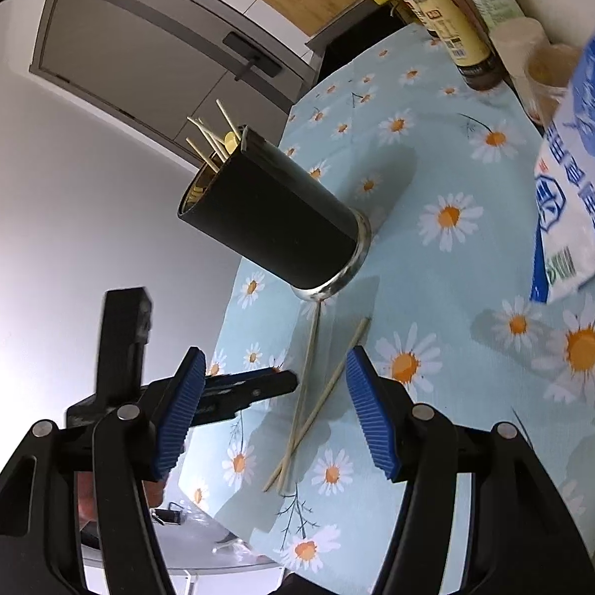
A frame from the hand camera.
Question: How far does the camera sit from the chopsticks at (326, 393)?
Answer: About 25.1 cm.

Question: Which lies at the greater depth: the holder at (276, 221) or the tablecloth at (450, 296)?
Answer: The holder.

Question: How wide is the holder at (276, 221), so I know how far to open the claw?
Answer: About 10.0 cm.

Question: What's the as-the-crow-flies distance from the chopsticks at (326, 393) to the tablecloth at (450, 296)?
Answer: About 13.2 cm.

